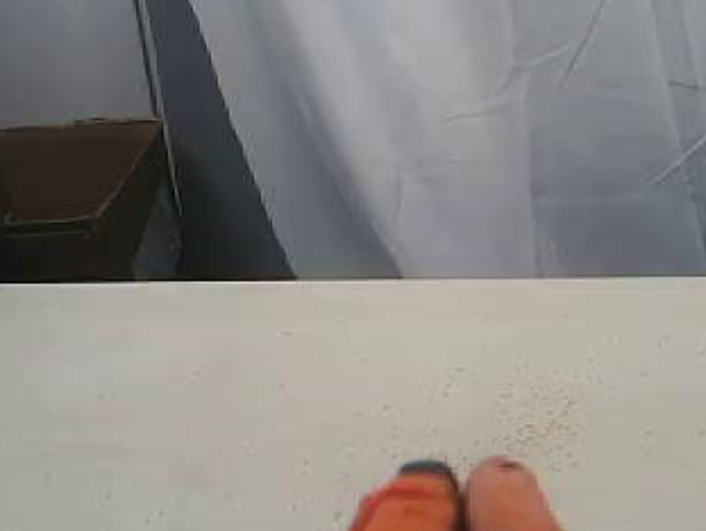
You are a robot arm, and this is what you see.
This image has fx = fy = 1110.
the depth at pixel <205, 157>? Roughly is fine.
1.18 metres
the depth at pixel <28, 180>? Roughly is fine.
1.21 metres
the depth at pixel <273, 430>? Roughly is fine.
0.59 metres
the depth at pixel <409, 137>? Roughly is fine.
0.90 metres
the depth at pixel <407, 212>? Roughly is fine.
0.93 metres
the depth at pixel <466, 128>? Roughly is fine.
0.89 metres
